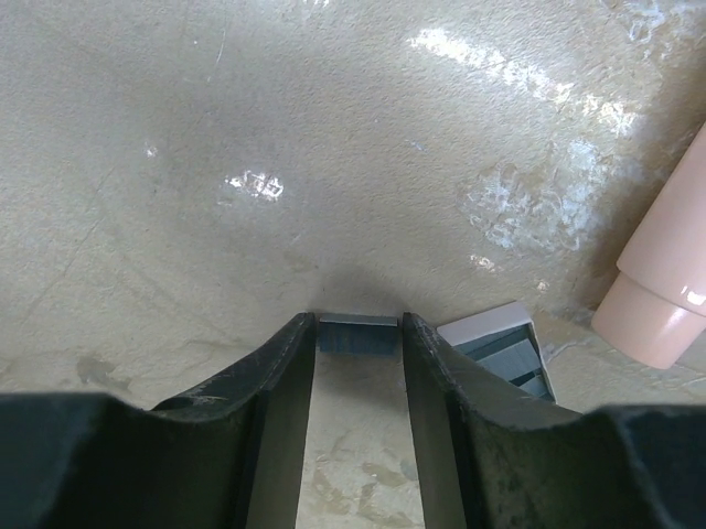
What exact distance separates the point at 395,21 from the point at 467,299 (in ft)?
0.29

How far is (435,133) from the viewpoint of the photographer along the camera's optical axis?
12.9 centimetres

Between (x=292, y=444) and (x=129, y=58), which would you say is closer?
(x=292, y=444)

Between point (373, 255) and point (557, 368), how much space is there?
78mm

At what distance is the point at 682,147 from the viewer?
0.13m

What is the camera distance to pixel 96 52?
0.13 metres

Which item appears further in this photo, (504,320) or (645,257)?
(504,320)

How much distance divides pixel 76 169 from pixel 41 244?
32mm

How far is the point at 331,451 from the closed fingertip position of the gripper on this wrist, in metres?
0.06

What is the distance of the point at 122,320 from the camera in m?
0.16

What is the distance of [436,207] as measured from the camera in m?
0.14

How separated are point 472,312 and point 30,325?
0.538ft

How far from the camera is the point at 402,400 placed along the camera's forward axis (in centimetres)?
16.4

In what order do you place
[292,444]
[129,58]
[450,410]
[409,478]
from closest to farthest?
[450,410]
[292,444]
[129,58]
[409,478]

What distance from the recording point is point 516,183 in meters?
0.13

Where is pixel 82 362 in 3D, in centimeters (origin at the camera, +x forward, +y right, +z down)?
(16.7, -10.8, 3.5)

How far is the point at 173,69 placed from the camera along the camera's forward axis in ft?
0.42

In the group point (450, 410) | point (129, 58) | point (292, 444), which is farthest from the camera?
point (129, 58)

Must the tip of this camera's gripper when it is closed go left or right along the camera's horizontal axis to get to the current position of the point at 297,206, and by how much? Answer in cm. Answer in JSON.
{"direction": "left", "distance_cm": 1.9}

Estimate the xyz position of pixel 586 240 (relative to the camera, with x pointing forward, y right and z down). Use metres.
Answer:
(0.137, 0.071, -0.010)

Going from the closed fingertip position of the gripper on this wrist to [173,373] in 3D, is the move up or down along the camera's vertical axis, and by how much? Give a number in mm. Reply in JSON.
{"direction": "down", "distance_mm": 21}

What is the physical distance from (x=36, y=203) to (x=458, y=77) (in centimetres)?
14.2

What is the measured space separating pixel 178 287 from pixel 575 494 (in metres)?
0.14

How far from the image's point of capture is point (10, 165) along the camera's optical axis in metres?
0.14

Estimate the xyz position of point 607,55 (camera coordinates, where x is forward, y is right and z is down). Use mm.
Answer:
(119, 68, -60)

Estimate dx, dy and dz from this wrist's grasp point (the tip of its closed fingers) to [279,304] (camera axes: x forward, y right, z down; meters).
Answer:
(0.003, -0.027, -0.006)
